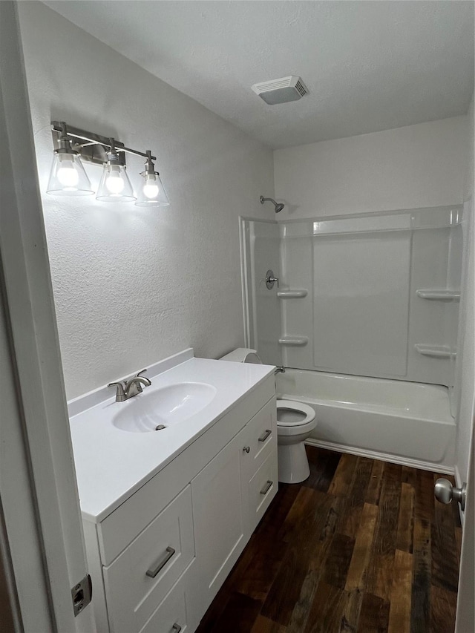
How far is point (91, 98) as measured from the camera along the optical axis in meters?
1.52

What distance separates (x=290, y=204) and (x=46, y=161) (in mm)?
2252

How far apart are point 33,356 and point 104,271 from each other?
1208 mm

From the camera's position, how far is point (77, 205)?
4.80 feet

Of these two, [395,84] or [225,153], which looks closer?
[395,84]

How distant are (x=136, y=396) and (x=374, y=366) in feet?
7.24

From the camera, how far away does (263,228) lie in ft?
9.92

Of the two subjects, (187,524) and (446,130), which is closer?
(187,524)

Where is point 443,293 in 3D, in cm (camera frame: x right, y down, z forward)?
(154, -17, 280)

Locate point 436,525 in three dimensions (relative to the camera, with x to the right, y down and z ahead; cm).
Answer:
(102, 108, 193)

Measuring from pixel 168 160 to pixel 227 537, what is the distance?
1.82m

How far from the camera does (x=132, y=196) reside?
157cm

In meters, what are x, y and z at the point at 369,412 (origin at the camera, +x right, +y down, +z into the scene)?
(0.90, 0.66, 2.55)

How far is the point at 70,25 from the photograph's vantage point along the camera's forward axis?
1419mm

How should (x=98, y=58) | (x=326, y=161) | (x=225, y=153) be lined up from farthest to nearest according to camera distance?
1. (x=326, y=161)
2. (x=225, y=153)
3. (x=98, y=58)

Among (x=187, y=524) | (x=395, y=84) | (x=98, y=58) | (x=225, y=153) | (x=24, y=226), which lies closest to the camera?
(x=24, y=226)

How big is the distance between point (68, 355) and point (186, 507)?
2.36 feet

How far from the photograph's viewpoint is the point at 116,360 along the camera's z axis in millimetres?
1694

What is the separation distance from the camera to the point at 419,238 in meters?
2.86

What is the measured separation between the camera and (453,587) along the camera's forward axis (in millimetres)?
1576

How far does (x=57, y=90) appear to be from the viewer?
1.38 meters

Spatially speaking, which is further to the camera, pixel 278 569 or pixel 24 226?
pixel 278 569

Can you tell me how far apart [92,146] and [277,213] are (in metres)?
2.02
